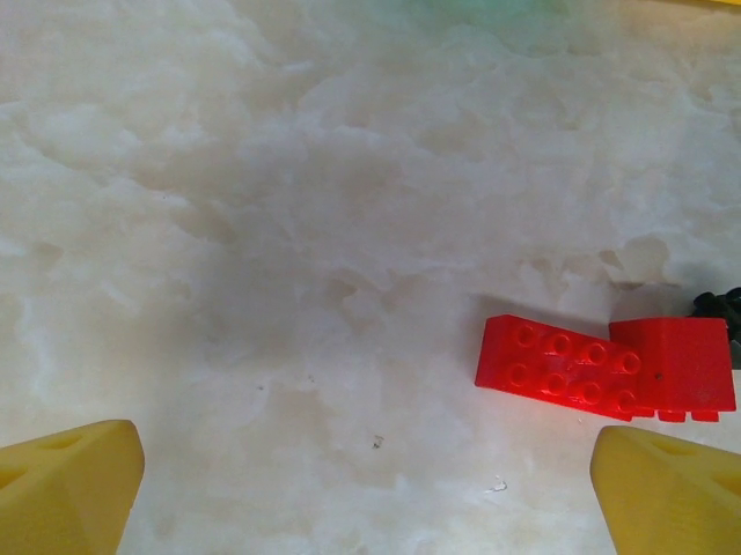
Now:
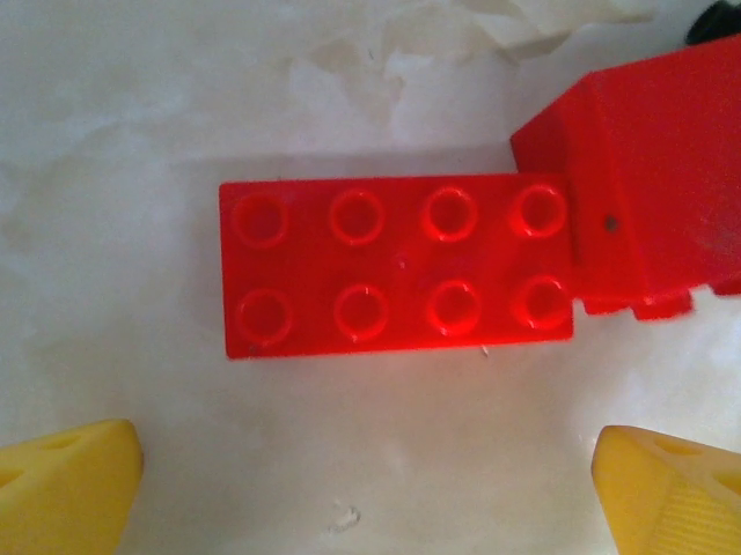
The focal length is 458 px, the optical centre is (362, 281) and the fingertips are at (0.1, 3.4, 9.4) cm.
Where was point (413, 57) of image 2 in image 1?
[574, 274]
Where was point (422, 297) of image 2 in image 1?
[577, 385]
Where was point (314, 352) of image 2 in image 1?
[530, 395]
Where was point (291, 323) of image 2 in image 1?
[526, 380]
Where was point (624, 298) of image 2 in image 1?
[658, 408]
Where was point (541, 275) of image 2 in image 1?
[625, 389]
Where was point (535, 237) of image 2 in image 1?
[626, 373]
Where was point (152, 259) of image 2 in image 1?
[442, 332]
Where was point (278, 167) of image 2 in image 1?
[508, 306]
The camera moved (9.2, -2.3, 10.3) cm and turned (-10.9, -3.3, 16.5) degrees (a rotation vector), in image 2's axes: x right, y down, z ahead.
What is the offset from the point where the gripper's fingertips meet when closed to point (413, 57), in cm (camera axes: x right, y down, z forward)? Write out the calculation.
In image 1: (574, 274)
Lens distortion: small
Without the rotation = (574, 274) rotated by (10.9, 3.3, -16.5) degrees = (590, 117)
Parallax in x = 590 - 413 = 177 px
Pixels from centre = 590 - 362 = 228 px
Depth = (focal length · move right - pixels from centre · move ahead) / parallax = (458 · 9.2 - 228 · 10.3) / 177 = (4213.6 - 2348.4) / 177 = 1865.2 / 177 = 10.5 cm
Right of the camera = (x - centre x) · depth / focal length = (413 - 362) · 10.5 / 458 = 1.2 cm
Down from the camera = (y - centre y) · depth / focal length = (57 - 281) · 10.5 / 458 = -5.1 cm
From the fingertips = (right, down, depth) - fingertips = (1.2, -5.1, 10.5) - (0.1, 3.4, 9.4) = (1.1, -8.5, 1.1) cm
Would the fingertips close on that exact spot? no
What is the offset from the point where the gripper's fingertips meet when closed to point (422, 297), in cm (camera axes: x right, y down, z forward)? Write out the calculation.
In image 1: (577, 385)
Lens distortion: small
Without the rotation = (577, 385) rotated by (10.9, 3.3, -16.5) degrees = (616, 229)
Parallax in x = 616 - 422 = 194 px
Pixels from centre = 616 - 362 = 254 px
Depth = (focal length · move right - pixels from centre · move ahead) / parallax = (458 · 9.2 - 254 · 10.3) / 194 = (4213.6 - 2616.2) / 194 = 1597.4 / 194 = 8.2 cm
Right of the camera = (x - centre x) · depth / focal length = (422 - 362) · 8.2 / 458 = 1.1 cm
Down from the camera = (y - centre y) · depth / focal length = (297 - 281) · 8.2 / 458 = 0.3 cm
From the fingertips = (right, down, depth) - fingertips = (1.1, 0.3, 8.2) - (0.1, 3.4, 9.4) = (1.0, -3.1, -1.2) cm
Would the fingertips close on that exact spot? no
